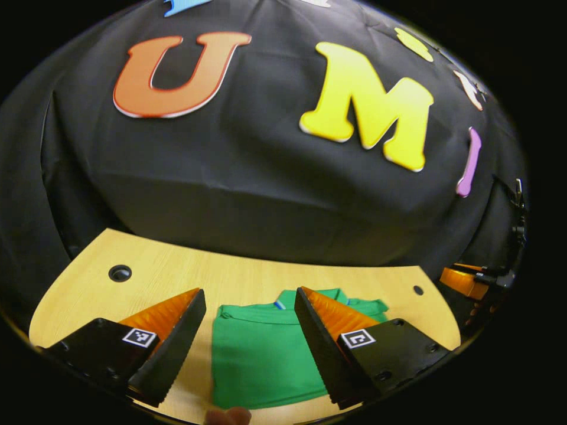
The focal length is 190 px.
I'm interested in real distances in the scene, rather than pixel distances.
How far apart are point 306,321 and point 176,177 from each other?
37.1 cm

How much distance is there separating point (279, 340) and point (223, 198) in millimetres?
333

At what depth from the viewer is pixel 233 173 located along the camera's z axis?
36.0 centimetres

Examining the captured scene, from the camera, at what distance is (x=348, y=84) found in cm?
29.9

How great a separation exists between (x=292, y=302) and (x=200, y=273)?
0.673ft

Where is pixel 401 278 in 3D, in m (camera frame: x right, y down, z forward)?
(0.407, 0.244, 0.512)

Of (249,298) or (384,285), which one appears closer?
(249,298)

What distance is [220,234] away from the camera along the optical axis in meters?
0.419

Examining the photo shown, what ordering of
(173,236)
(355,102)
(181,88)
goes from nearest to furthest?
(181,88), (355,102), (173,236)

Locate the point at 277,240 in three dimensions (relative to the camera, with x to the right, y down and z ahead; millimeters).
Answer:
(-13, 76, 448)

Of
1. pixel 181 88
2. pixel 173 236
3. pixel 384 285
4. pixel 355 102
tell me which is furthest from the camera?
pixel 384 285

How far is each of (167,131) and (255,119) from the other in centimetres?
18.1

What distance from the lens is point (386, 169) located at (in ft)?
1.295

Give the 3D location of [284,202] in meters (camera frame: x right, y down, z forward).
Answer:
(0.004, -0.025, 0.401)

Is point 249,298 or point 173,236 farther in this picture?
point 173,236

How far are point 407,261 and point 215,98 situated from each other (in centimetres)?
82.3

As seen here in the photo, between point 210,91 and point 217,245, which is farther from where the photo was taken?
point 217,245

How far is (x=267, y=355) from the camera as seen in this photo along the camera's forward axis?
8.55 inches

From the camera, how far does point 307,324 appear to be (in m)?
0.106

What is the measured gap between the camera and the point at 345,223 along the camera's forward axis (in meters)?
0.445

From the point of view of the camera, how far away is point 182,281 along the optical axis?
0.317 m

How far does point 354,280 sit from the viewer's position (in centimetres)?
46.5

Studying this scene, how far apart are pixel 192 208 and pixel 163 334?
0.355m
